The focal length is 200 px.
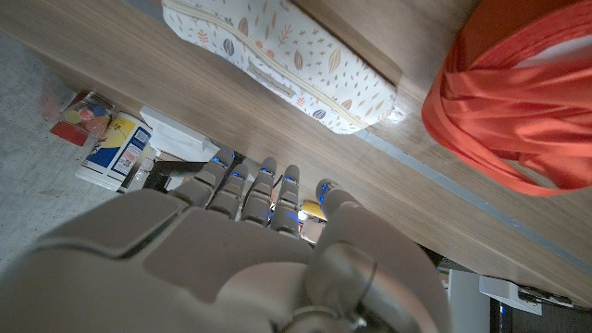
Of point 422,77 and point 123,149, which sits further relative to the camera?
point 123,149

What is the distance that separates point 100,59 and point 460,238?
2.418 ft

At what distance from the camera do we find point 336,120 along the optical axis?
221 millimetres

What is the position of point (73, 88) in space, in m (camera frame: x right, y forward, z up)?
(-0.669, 0.628, 0.235)

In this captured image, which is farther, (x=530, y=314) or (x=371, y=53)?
(x=530, y=314)

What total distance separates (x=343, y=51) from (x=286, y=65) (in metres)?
0.049

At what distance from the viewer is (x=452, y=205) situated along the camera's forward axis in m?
0.329

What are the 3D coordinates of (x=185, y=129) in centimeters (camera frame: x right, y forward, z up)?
(-24.4, 47.0, 8.8)

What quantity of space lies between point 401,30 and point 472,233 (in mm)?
424

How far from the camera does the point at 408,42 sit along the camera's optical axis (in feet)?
0.478

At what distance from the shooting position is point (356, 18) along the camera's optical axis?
0.474ft

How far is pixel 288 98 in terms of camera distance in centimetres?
22.5

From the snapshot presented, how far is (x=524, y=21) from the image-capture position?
0.277ft

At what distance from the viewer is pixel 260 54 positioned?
0.179m

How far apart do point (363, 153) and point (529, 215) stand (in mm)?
233

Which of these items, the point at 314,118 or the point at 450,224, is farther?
the point at 450,224

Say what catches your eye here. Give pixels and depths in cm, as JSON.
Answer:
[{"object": "pen bag", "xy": [288, 55], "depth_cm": 17.1}]

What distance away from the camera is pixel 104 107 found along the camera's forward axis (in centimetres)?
60.2
